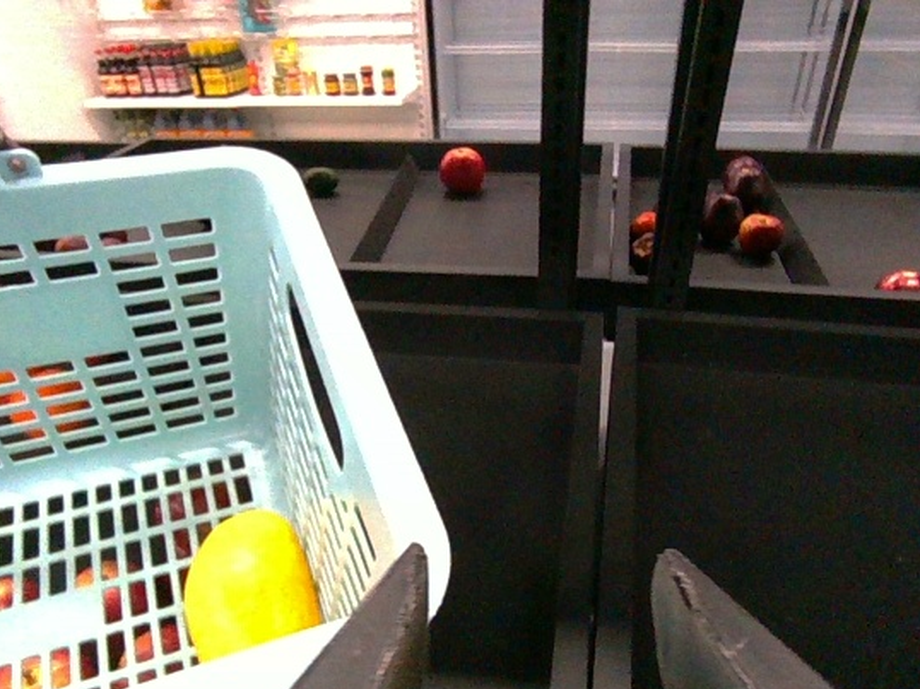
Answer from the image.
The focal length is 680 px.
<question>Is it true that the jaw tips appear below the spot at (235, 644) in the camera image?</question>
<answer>No.</answer>
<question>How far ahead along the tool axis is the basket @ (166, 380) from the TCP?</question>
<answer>That'd be 30cm.</answer>
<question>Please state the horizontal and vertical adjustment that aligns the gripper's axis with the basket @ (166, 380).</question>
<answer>It's 21cm to the left and 12cm down.</answer>
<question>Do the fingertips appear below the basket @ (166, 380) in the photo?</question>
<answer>Yes.</answer>
